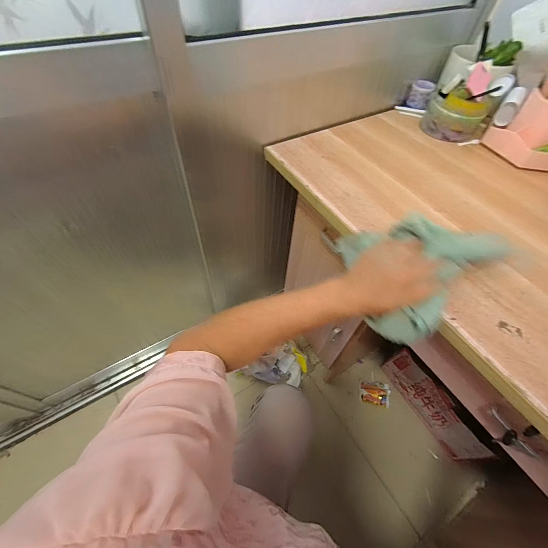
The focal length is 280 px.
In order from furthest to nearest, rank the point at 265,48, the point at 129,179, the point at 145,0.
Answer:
the point at 129,179 > the point at 265,48 > the point at 145,0

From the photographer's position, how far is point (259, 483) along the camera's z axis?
44.2 cm

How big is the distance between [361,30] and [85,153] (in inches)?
21.38

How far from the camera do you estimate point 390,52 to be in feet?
1.960

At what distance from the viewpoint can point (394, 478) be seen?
0.846 meters

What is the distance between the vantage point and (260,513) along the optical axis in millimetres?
287

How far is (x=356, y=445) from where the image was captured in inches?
34.58

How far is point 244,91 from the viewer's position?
485 millimetres

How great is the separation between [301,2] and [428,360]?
61.3 cm

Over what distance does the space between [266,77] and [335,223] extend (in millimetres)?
289

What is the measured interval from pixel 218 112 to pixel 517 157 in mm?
595

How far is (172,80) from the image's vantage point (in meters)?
0.401

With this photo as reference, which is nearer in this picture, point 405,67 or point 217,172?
point 217,172

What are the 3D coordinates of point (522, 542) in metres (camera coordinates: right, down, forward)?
(0.619, 0.669, 0.692)

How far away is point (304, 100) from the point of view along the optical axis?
0.557 meters

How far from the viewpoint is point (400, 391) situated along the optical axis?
962 mm

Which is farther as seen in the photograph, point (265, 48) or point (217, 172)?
point (217, 172)

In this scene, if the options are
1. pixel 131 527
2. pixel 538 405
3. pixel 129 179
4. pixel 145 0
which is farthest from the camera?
pixel 129 179

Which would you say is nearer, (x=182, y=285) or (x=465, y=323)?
(x=465, y=323)

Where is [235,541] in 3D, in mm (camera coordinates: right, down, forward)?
(-33, 230, 239)

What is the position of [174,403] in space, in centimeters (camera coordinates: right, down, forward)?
(-9.1, 11.9, 25.6)

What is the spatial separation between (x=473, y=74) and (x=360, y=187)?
351 mm

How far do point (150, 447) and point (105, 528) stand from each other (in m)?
0.047
